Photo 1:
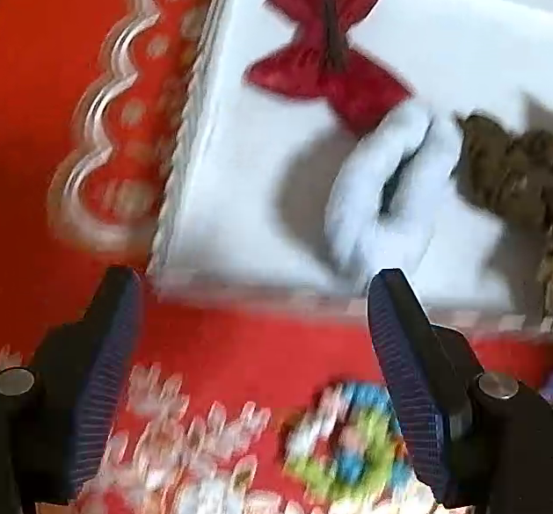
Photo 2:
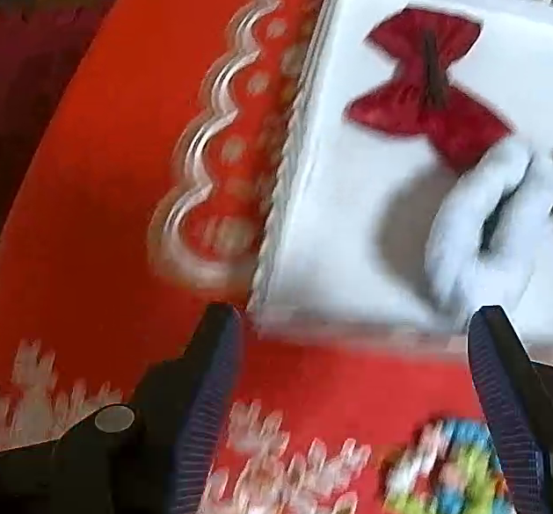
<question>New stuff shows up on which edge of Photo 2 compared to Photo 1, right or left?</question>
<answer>left</answer>
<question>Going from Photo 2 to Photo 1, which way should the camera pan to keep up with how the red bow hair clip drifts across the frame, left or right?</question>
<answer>left</answer>
